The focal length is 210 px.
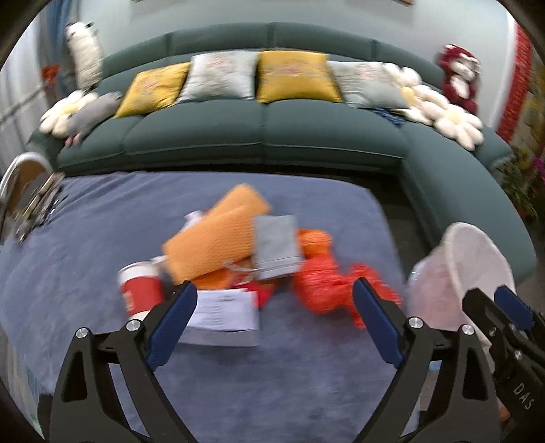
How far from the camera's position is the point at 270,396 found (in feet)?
0.643

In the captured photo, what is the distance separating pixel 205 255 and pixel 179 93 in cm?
117.9

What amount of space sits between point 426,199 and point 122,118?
161.7cm

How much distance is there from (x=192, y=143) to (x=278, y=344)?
0.854 metres

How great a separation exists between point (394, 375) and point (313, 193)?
37.7cm

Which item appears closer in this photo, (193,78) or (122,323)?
(122,323)

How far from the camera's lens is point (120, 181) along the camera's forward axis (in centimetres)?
45.4

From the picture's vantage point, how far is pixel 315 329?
0.260m

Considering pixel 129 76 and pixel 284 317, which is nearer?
pixel 284 317

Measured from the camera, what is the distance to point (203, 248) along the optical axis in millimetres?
265

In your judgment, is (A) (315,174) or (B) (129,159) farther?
(A) (315,174)

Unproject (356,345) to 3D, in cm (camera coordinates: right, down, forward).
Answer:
(11.6, 17.4, 24.0)

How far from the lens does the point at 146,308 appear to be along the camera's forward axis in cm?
21.6

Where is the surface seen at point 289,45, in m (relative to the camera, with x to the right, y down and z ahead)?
(0.108, -1.154, 1.015)

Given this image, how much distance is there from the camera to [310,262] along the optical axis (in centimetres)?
28.6

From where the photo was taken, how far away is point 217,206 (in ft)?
1.020

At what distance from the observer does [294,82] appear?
926 millimetres
